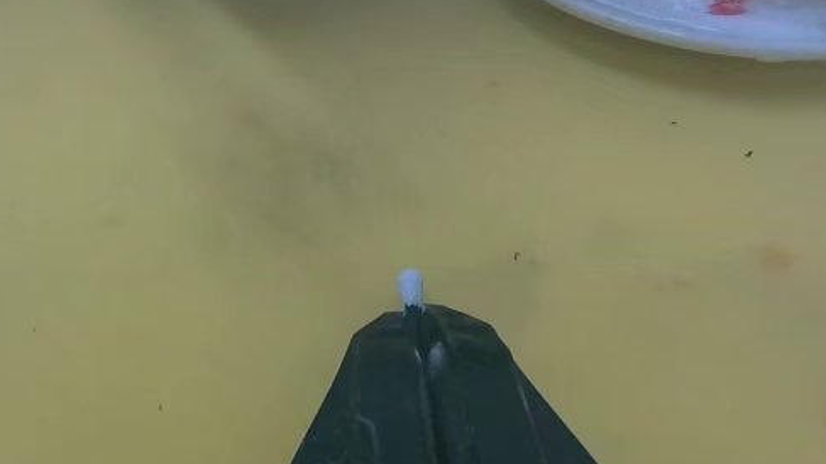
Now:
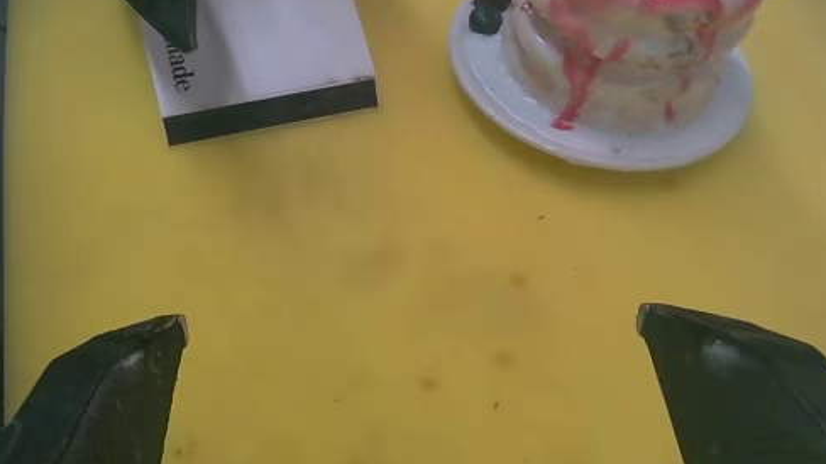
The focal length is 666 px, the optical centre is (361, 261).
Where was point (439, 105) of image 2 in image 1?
[503, 36]
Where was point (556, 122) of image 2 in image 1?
[714, 8]
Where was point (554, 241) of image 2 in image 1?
[794, 186]
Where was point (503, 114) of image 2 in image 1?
[624, 13]
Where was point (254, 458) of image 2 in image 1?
out of view
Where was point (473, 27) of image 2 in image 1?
out of view
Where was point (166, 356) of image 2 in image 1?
on the gripper
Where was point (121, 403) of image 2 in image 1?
on the gripper
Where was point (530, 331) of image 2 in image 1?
out of view
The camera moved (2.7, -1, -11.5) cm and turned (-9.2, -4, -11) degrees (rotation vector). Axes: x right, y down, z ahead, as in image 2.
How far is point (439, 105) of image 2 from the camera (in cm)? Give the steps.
Same point in image 1: (503, 36)
Lens distortion: small
Corrected for the turn = (503, 36) rotated by (9.2, 4, 11) degrees = (619, -57)
Disparity in x = 619 - 439 = 180 px
Pixels from centre = 619 - 361 = 258 px
Depth = (focal length * move right - pixels from centre * move ahead) / disparity = (666 * 2.7 - 258 * (-11.5)) / 180 = (1798.2 - (-2967)) / 180 = 4765.2 / 180 = 26.5 cm
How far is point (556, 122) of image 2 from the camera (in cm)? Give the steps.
Same point in image 1: (714, 8)
Lens distortion: small
Corrected for the turn = (714, 8) rotated by (9.2, 4, 11) degrees = (863, -50)
Disparity in x = 863 - 556 = 307 px
Pixels from centre = 863 - 361 = 502 px
Depth = (focal length * move right - pixels from centre * move ahead) / disparity = (666 * 2.7 - 502 * (-11.5)) / 307 = (1798.2 - (-5773)) / 307 = 7571.2 / 307 = 24.7 cm
